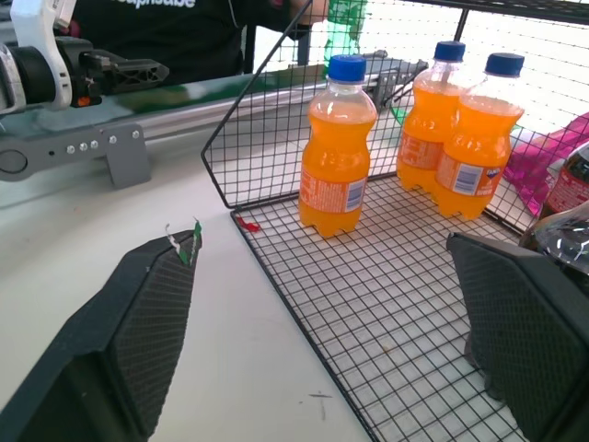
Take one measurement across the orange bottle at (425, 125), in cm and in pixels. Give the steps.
Real size ≈ 15.9 cm
Endpoints: (403, 187), (457, 41)
Size in pixels = sqrt((457 - 403)^2 + (187 - 41)^2) = 156 px
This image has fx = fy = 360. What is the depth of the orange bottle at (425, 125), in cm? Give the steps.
Depth = focal length * real size / size in pixels = 360 * 15.9 / 156 = 36.7 cm
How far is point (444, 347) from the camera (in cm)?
25.6
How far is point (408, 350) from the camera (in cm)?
25.3
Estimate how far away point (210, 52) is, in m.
0.754
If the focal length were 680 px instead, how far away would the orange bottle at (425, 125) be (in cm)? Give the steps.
Depth = focal length * real size / size in pixels = 680 * 15.9 / 156 = 69.3 cm
